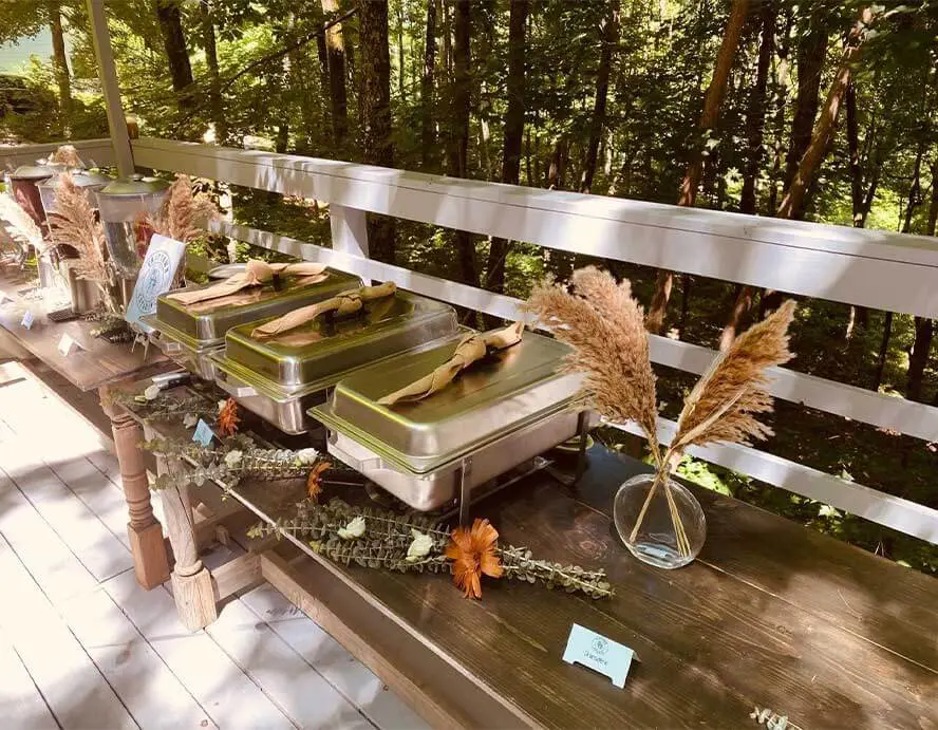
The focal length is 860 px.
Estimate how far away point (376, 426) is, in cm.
149.9
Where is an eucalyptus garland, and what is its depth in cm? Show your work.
Position in the image: (413, 546)
Opposite edges: (258, 524), (610, 584)
Size in pixels = sqrt((610 - 258)^2 + (584 - 524)^2) = 357 px
Actual size ≈ 63.5 cm
Distance from the camera = focal length * actual size / size in pixels = 860 * 63.5 / 357 = 153.0 cm
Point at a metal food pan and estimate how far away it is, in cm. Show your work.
Position in the image: (449, 472)
Opposite edges: (331, 453), (576, 432)
Size in pixels = sqrt((576 - 331)^2 + (453 - 432)^2) = 246 px
Actual size ≈ 44.4 cm
Distance from the camera = focal length * actual size / size in pixels = 860 * 44.4 / 246 = 155.2 cm
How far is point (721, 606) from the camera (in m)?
1.41
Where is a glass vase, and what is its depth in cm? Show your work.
Position in the image: (659, 520)
Opposite edges: (627, 481), (692, 560)
Size in pixels = sqrt((692 - 627)^2 + (560 - 481)^2) = 102 px
Actual size ≈ 17.7 cm
Distance from the camera = focal length * actual size / size in pixels = 860 * 17.7 / 102 = 149.2 cm
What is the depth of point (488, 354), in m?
1.68
